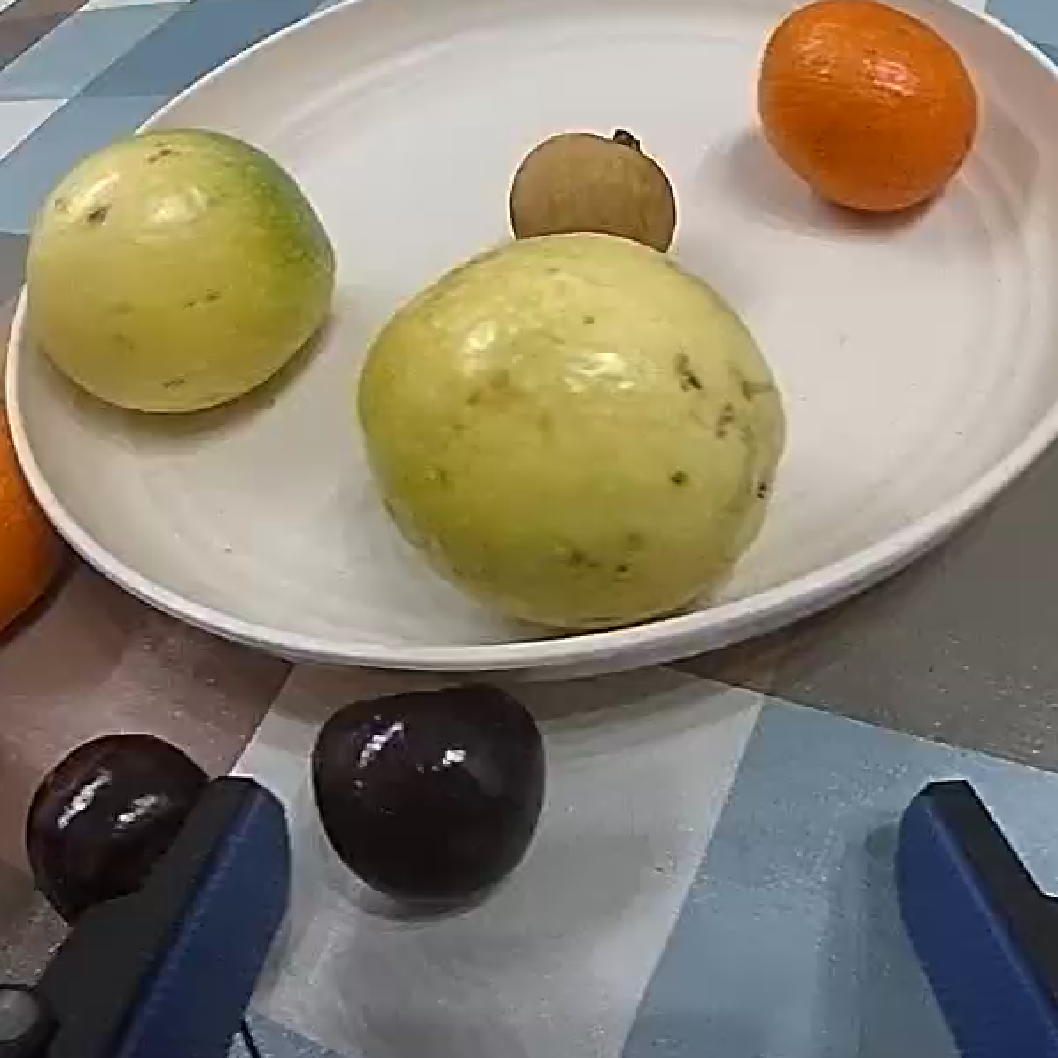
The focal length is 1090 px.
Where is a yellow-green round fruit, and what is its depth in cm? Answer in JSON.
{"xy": [571, 419], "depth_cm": 13.3}
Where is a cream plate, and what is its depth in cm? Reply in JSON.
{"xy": [936, 348], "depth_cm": 20.0}
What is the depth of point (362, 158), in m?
0.268
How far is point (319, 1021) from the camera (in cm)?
14.4
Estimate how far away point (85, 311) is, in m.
0.182
